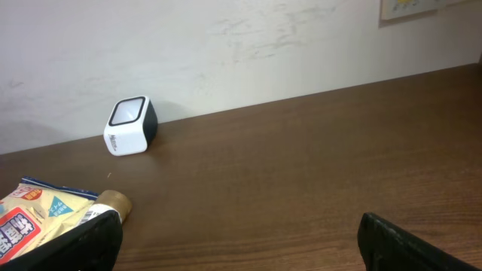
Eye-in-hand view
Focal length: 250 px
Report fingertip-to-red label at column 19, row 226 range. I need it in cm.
Measured from the fingertips, the red label at column 19, row 226 is 32.4 cm away.
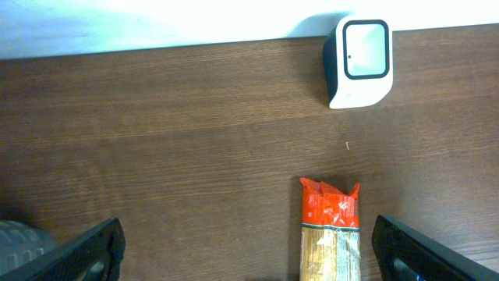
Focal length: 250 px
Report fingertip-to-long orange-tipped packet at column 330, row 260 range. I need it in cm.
Measured from the fingertips, the long orange-tipped packet is 30.2 cm away.
